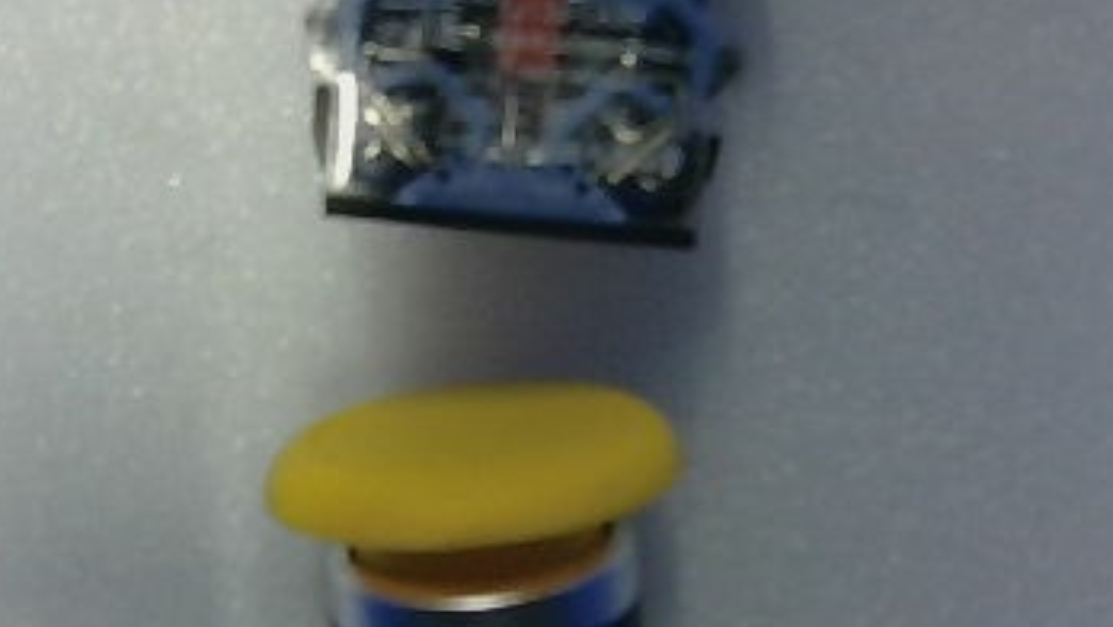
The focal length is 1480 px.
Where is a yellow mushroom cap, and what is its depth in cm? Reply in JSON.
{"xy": [449, 468], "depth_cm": 13.4}
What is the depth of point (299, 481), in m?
0.138
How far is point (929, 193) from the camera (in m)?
0.156
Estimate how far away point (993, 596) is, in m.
0.162
